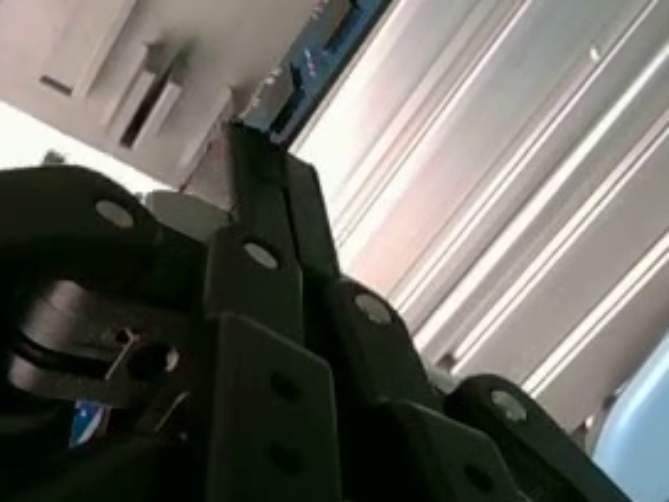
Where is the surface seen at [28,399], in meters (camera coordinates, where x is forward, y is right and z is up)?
(0.108, -0.035, -0.017)

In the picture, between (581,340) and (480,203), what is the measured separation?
88 mm

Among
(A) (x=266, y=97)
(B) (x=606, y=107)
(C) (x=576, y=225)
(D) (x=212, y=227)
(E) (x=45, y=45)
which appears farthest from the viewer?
(C) (x=576, y=225)

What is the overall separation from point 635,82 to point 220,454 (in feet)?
1.119

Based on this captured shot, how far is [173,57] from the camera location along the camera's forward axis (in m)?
0.363

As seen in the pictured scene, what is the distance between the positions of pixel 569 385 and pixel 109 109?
0.245m

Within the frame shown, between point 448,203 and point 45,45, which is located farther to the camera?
point 448,203

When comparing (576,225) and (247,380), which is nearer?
(247,380)

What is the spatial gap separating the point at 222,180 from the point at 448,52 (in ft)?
0.799

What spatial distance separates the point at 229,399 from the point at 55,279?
2.7cm

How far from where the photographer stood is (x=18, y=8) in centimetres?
34.7

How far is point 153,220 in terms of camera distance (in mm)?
119

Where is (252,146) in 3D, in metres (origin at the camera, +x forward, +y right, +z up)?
(0.160, -0.014, 0.017)

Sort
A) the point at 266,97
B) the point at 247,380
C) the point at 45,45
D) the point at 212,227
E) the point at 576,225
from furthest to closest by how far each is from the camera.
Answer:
the point at 576,225
the point at 45,45
the point at 266,97
the point at 212,227
the point at 247,380

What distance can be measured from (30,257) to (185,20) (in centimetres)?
27.2

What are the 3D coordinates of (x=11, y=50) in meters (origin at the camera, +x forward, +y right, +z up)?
(0.355, -0.121, 0.076)

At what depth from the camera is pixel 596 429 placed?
44.5 centimetres

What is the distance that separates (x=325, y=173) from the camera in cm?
40.0

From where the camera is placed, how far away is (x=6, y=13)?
0.347 meters

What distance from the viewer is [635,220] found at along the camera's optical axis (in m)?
0.424

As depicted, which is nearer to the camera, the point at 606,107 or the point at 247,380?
the point at 247,380

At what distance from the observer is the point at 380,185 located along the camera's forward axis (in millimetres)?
405

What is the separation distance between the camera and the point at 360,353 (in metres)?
0.121
